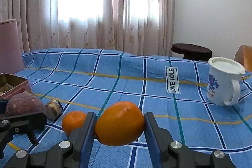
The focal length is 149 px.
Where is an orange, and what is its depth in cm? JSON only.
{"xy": [119, 123], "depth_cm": 10.0}
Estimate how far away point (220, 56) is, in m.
1.941
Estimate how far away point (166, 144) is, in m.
0.078
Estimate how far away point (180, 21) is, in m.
2.268
